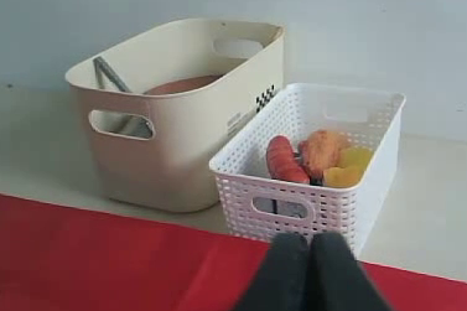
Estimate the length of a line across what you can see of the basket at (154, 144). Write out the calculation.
Actual size ≈ 23.0 cm
Edge pixels: (90, 147), (282, 83)
Size in the image = sqrt((282 - 90)^2 + (147 - 83)^2) = 202 px
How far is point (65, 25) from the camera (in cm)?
94.8
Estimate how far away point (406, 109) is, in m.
0.780
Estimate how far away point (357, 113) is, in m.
0.723
